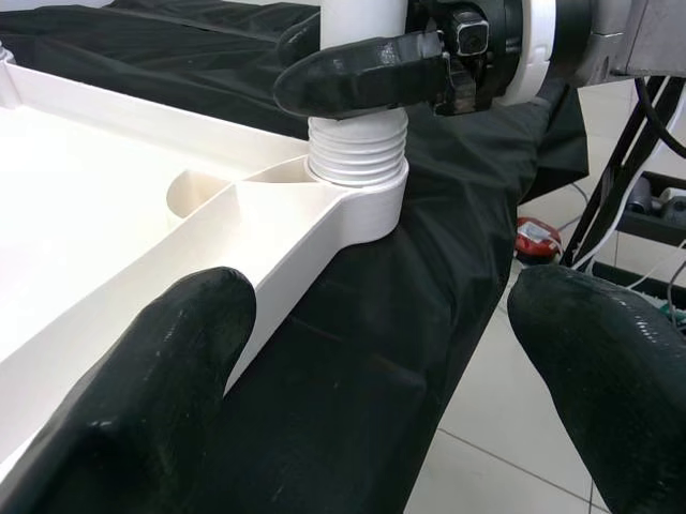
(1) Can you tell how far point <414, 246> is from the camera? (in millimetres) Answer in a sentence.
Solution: The camera sees point <414, 246> at a depth of 247 millimetres.
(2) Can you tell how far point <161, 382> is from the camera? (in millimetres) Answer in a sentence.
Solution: The camera sees point <161, 382> at a depth of 61 millimetres.
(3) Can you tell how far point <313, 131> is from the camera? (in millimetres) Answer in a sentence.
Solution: The camera sees point <313, 131> at a depth of 215 millimetres.
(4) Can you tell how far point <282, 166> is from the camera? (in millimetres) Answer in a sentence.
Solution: The camera sees point <282, 166> at a depth of 242 millimetres.
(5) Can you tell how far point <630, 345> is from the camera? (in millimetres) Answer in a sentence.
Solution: The camera sees point <630, 345> at a depth of 67 millimetres.
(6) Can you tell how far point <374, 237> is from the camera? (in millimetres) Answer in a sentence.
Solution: The camera sees point <374, 237> at a depth of 240 millimetres.
